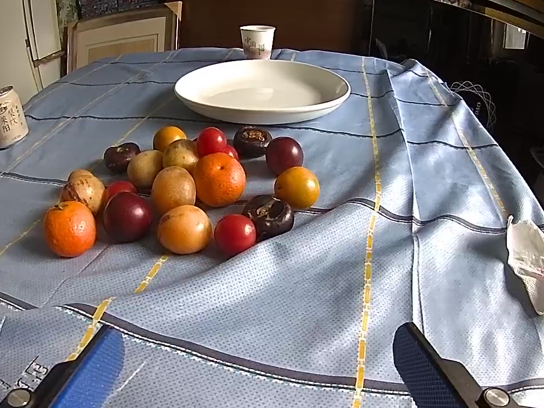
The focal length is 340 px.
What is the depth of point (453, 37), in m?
1.051
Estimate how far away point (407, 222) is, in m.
0.279
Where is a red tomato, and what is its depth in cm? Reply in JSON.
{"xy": [235, 231], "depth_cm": 24.0}
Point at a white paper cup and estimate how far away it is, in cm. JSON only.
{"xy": [256, 36], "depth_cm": 59.6}
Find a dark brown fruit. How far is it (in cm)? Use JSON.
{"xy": [271, 216], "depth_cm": 25.8}
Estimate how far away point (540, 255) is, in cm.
22.1
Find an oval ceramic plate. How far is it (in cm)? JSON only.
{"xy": [244, 90], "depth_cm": 50.9}
